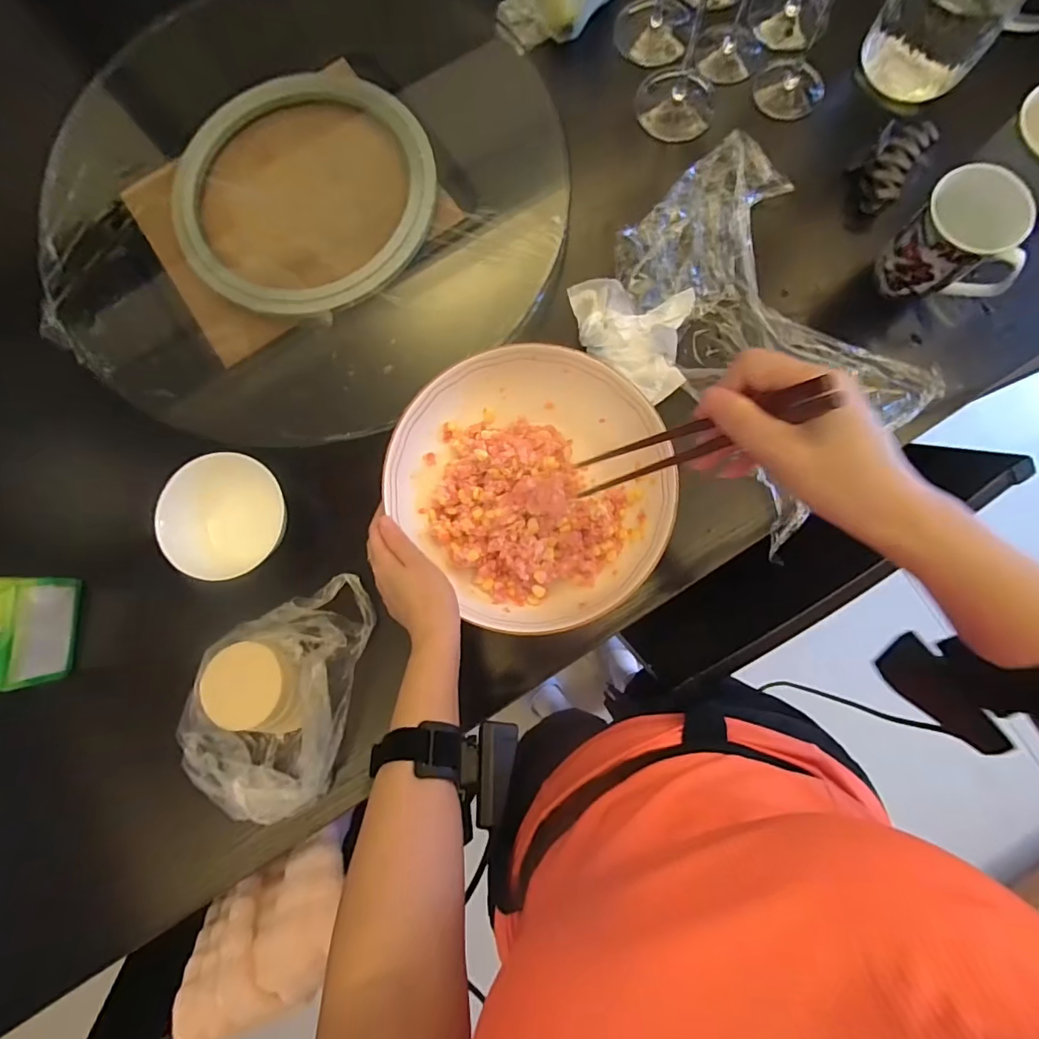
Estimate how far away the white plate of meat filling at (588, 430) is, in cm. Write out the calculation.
Edge pixels: (381, 488), (678, 488)
Physical span ≈ 28.2 cm
Apparent span = 678 - 381 = 297 px
Focal length ≈ 500 px
Distance = focal length × physical span / apparent span = 500 × 28.2 / 297 = 47.5 cm
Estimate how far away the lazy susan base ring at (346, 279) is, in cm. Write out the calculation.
Edge pixels: (171, 191), (438, 191)
Physical span ≈ 30.1 cm
Apparent span = 438 - 171 = 267 px
Distance = focal length × physical span / apparent span = 500 × 30.1 / 267 = 56.4 cm
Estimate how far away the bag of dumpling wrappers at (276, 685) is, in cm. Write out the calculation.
Edge pixels: (338, 575), (269, 825)
Physical span ≈ 24.8 cm
Apparent span = √((338 - 269)² + (825 - 575)²) = 259 px
Distance = focal length × physical span / apparent span = 500 × 24.8 / 259 = 47.9 cm
